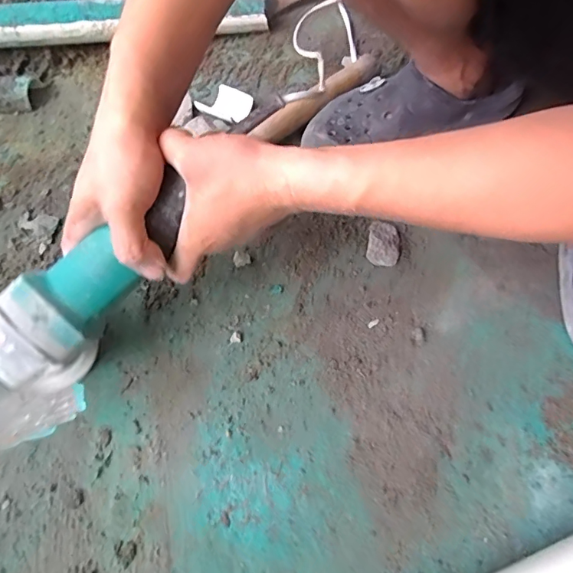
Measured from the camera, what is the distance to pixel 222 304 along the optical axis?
0.46 metres

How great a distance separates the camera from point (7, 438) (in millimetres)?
407

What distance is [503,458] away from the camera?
37.7cm

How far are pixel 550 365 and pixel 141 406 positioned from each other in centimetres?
36.7

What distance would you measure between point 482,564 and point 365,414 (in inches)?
5.28

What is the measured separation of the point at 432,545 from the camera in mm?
349

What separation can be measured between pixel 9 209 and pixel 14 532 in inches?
13.28

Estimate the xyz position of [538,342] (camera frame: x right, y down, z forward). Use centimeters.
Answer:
(23.1, 5.2, 42.7)

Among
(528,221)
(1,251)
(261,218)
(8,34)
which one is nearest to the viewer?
(528,221)

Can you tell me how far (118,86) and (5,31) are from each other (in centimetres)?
42.9

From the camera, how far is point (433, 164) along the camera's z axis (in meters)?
0.28

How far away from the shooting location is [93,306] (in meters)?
0.35

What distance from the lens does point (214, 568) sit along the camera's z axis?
34.8 cm

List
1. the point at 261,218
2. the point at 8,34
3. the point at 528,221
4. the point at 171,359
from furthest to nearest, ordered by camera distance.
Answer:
the point at 8,34
the point at 171,359
the point at 261,218
the point at 528,221

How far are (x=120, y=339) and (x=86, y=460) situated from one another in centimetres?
11.1

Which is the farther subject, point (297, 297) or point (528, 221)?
point (297, 297)

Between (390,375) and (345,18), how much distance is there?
0.51 meters

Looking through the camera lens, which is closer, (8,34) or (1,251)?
(1,251)

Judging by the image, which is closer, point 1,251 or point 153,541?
point 153,541

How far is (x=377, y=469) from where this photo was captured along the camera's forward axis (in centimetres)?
37.7

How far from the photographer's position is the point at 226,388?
1.366 ft

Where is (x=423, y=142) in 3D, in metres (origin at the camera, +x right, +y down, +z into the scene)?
(0.087, -0.091, 0.295)

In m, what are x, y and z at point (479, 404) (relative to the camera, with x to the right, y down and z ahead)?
(0.166, 0.102, 0.401)
